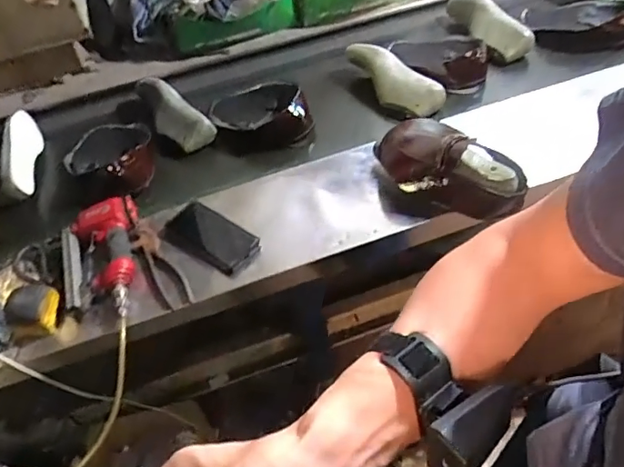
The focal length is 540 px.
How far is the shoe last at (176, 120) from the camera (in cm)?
118.8
